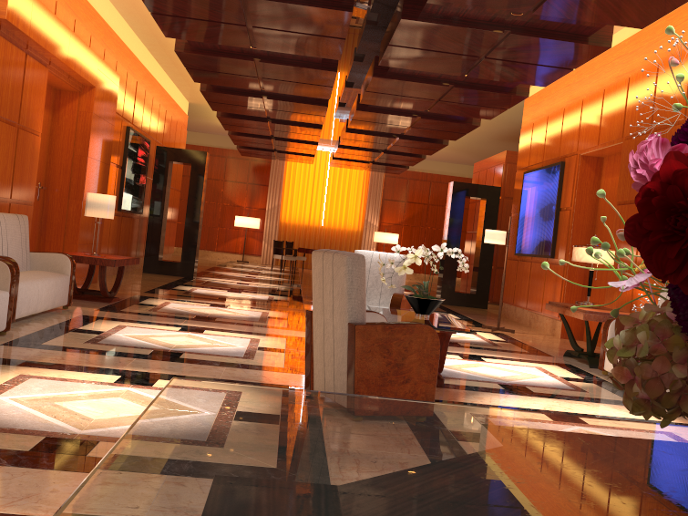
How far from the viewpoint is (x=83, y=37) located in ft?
35.0

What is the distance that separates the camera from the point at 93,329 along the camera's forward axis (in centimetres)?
726

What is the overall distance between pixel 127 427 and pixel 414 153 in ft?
53.2

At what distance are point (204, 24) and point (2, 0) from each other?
2.22 meters

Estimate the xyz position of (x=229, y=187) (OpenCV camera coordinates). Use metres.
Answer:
(-3.88, -2.39, 27.42)

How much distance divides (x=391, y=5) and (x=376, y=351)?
279 inches

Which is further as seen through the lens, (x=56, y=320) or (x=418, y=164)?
(x=418, y=164)

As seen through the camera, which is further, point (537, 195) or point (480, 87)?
point (537, 195)

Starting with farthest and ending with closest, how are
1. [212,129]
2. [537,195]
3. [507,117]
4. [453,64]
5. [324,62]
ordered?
[212,129]
[507,117]
[537,195]
[324,62]
[453,64]

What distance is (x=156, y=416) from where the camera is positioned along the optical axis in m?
1.13

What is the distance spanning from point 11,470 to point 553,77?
8.11m

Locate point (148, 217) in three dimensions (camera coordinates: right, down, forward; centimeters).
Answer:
(-404, -84, 1675)

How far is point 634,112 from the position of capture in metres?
9.58

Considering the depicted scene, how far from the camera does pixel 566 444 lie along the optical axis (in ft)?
4.02

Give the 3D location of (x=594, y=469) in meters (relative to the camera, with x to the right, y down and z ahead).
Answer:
(0.34, 0.29, 1.09)

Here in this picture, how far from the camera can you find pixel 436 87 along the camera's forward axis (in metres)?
11.1

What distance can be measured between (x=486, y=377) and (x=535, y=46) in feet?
12.0

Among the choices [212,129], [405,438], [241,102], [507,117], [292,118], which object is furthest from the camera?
[212,129]

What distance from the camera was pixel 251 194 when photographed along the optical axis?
90.1ft

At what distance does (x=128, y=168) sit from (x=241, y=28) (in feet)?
18.8

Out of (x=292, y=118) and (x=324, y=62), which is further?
(x=292, y=118)

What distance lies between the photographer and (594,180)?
11.5m

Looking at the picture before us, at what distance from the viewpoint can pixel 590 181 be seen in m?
11.5
